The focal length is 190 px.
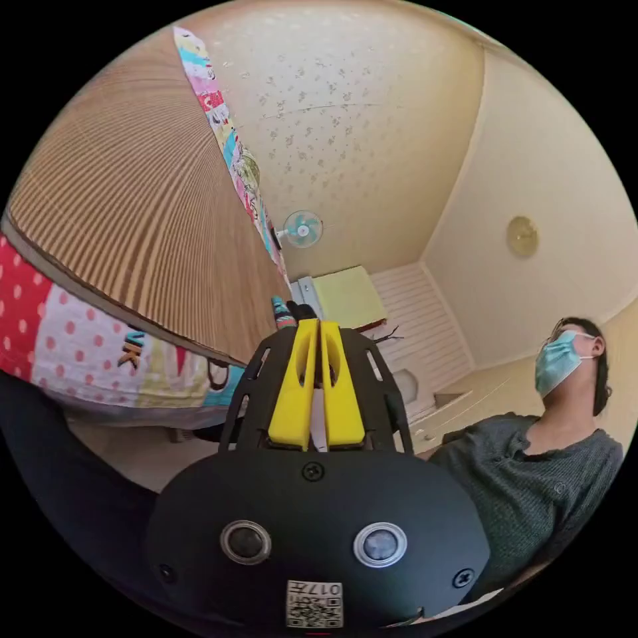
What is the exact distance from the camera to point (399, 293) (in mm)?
3341

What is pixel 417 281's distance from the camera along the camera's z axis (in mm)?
3424

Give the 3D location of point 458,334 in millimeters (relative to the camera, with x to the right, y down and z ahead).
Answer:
(2609, 169, 3036)

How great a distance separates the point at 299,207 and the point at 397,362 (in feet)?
8.837

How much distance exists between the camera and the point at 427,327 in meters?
3.119

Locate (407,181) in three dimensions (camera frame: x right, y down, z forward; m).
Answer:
(1.058, -1.795, 1.779)

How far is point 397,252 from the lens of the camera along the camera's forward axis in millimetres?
3005

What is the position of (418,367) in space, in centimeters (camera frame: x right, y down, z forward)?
(164.9, 72.0, 292.0)

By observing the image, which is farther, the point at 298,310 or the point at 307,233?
the point at 307,233

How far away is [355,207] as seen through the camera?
1991mm

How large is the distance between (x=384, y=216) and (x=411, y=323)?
188.5cm

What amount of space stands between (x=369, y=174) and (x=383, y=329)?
2316 millimetres

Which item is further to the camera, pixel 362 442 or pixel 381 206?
pixel 381 206

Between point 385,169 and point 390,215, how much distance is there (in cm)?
72.3

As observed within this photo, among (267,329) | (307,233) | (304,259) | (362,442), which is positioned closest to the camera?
(362,442)

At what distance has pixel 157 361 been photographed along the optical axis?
0.162 m

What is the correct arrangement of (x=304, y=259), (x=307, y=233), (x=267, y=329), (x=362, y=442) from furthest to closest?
(x=304, y=259)
(x=307, y=233)
(x=267, y=329)
(x=362, y=442)

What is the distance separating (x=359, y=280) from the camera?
296.8cm

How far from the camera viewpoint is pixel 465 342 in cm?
298.4

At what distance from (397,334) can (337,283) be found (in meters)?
1.350

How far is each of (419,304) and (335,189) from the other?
100.00 inches

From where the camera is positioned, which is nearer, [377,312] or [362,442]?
[362,442]

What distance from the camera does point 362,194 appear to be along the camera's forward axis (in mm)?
1844
